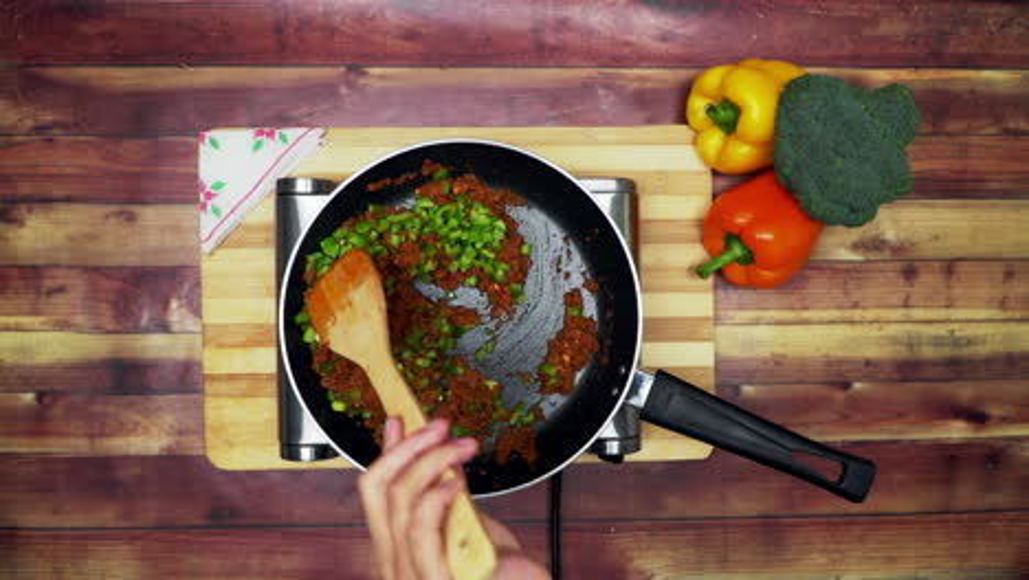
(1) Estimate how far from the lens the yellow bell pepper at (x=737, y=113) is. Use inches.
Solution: 27.2 in.
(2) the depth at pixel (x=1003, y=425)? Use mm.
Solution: 803 mm.
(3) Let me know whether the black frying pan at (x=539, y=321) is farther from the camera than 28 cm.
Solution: Yep.
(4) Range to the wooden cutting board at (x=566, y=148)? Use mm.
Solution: 715 mm.
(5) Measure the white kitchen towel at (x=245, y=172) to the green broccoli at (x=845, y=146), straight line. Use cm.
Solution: 45.3 cm.
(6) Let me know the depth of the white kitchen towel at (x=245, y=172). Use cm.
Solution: 70.6 cm.
